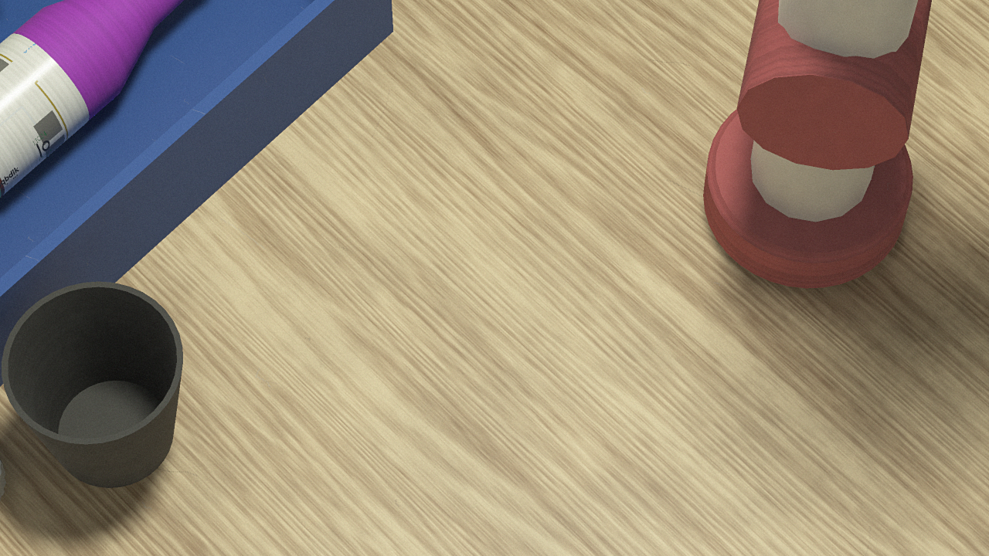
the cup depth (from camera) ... 1.3 m
